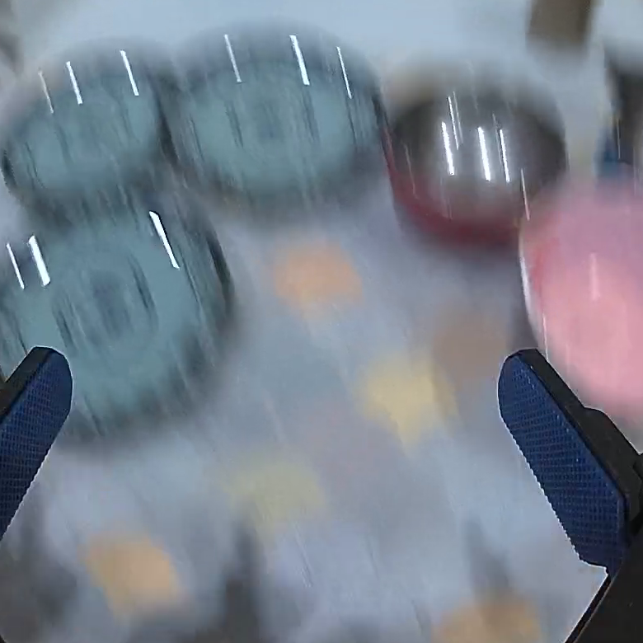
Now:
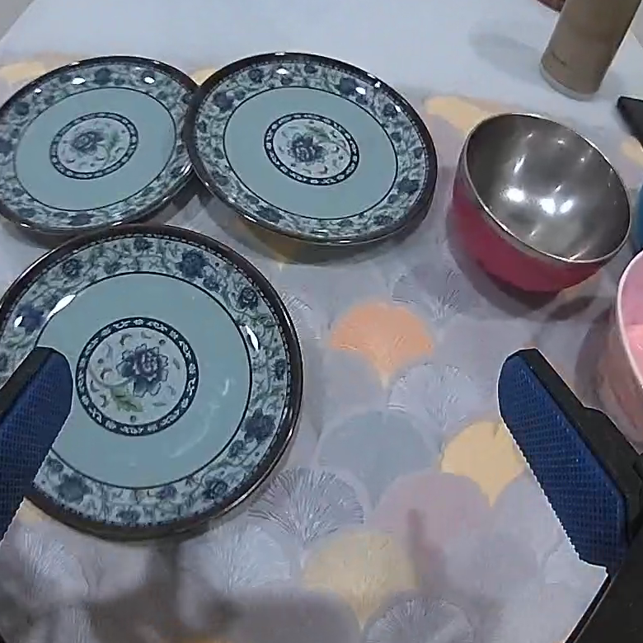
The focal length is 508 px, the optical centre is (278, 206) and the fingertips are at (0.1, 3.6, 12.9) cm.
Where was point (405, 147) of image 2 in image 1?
[361, 121]
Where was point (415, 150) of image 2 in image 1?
[369, 123]
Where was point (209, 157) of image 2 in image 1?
[180, 136]
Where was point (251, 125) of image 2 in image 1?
[223, 108]
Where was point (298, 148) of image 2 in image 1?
[263, 126]
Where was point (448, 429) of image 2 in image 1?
[368, 368]
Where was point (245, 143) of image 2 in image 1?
[217, 124]
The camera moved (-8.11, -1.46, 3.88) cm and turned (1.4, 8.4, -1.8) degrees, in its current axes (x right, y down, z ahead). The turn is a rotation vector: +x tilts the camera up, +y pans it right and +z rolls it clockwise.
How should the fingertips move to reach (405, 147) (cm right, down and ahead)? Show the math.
Same point in image 1: (361, 121)
Lens distortion: small
Without the rotation = (361, 121) rotated by (-1.4, -8.4, 1.8) degrees = (288, 136)
Parallax in x = 288 - 405 = -117 px
Pixels from centre = 288 - 278 = 10 px
Depth = (focal length · move right - pixels from centre · move ahead) / parallax = (508 · (-8.11) - 10 · 3.88) / (-117) = (-4119.88 - 38.8) / (-117) = -4158.68 / (-117) = 35.5 cm
Right of the camera ≈ 9.1 cm
Down from the camera ≈ -4.2 cm
From the fingertips = (right, down, depth) - fingertips = (9.1, -4.2, 35.5) - (0.1, 3.6, 12.9) = (9.0, -7.8, 22.6) cm
Between the fingers? no
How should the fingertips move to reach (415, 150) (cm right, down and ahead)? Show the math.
Same point in image 1: (369, 123)
Lens distortion: small
Without the rotation = (369, 123) rotated by (-1.4, -8.4, 1.8) degrees = (296, 139)
Parallax in x = 296 - 415 = -119 px
Pixels from centre = 296 - 278 = 18 px
Depth = (focal length · move right - pixels from centre · move ahead) / parallax = (508 · (-8.11) - 18 · 3.88) / (-119) = (-4119.88 - 69.84) / (-119) = -4189.72 / (-119) = 35.2 cm
Right of the camera ≈ 9.7 cm
Down from the camera ≈ -4.0 cm
From the fingertips = (right, down, depth) - fingertips = (9.7, -4.0, 35.2) - (0.1, 3.6, 12.9) = (9.6, -7.6, 22.3) cm
Between the fingers? no
